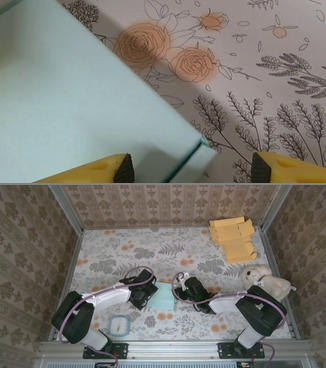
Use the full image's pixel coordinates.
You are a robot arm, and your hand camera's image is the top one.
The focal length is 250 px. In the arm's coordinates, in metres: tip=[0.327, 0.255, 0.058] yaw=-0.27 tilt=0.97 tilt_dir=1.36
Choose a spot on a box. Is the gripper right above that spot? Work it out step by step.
Box: at (69, 97)
Spot straight below the gripper: (199, 178)
Error right in the image ≈ -0.056 m
Error up in the image ≈ 0.031 m
Image right, in the arm's axes = (cos(yaw), sin(yaw)) = (cos(-0.27), sin(-0.27)) = (0.964, -0.267)
Image up, in the arm's axes = (-sin(yaw), cos(yaw)) = (0.267, 0.964)
Move = error right * image right + error up * image up = -0.056 * (0.964, -0.267) + 0.031 * (0.267, 0.964) = (-0.046, 0.045) m
Target = tip + move = (0.327, 0.255) + (-0.046, 0.045) = (0.281, 0.300) m
Length of the move = sqrt((-0.046)^2 + 0.045^2) = 0.064 m
Lined up (within 0.02 m)? 0.064 >= 0.02, so no
